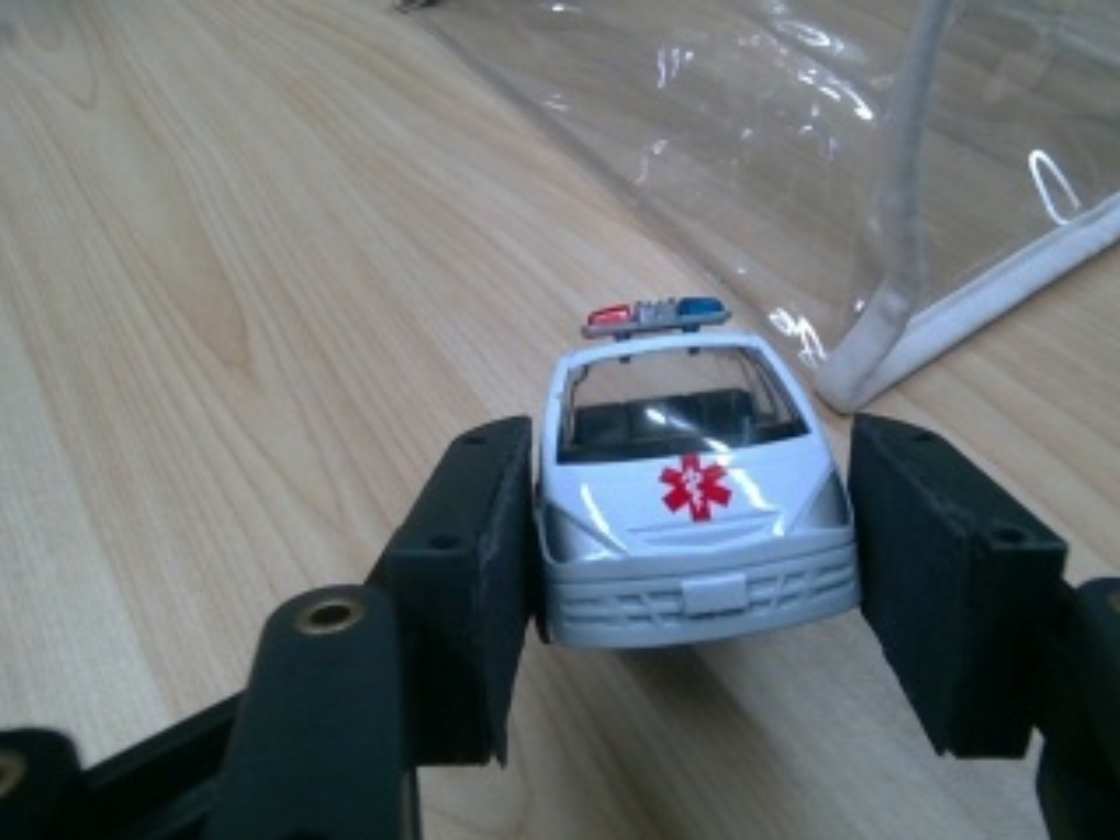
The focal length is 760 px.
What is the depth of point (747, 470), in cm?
8.8
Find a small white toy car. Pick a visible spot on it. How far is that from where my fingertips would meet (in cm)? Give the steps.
Where the fingertips would meet: at (689, 463), depth: about 11.2 cm
Small white toy car: at (694, 509), depth: about 8.5 cm
Ahead = object depth - fingertip depth = 8.5 - 11.2 = -2.7 cm
Right of the fingertips: about -0.2 cm
Down from the fingertips: about 0.3 cm
Distance = sqrt(ahead^2 + right^2 + down^2) = sqrt((-2.7)^2 + (-0.2)^2 + 0.3^2) = 2.7 cm
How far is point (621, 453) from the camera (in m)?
0.091
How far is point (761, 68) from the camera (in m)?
0.263
